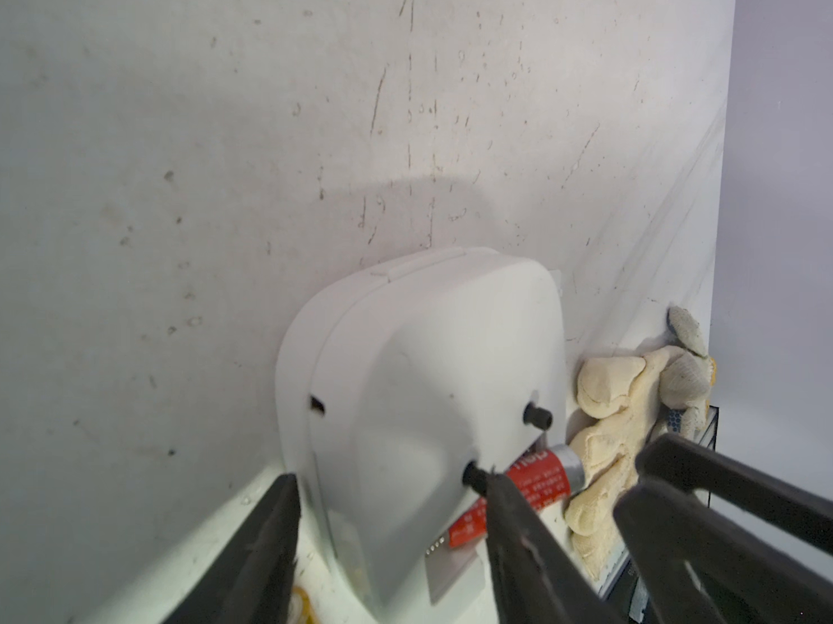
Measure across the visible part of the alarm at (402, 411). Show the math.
Actual size: about 8.4 cm
Edges: (316, 520), (524, 258)
Size in the image = sqrt((524 - 316)^2 + (520 - 258)^2) = 335 px
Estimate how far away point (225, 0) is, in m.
0.087
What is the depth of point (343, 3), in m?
0.106
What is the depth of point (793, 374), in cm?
46.9
